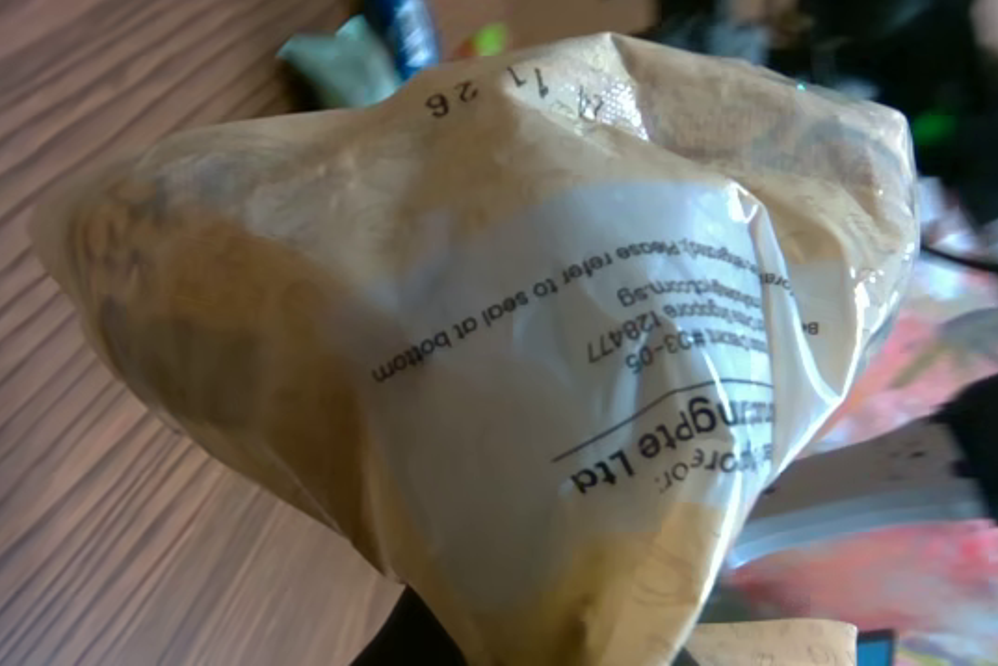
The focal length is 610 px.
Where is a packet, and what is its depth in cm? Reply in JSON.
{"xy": [495, 302], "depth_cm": 7.8}
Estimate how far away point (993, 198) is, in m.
0.28
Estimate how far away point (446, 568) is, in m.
0.08
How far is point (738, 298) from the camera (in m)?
0.08
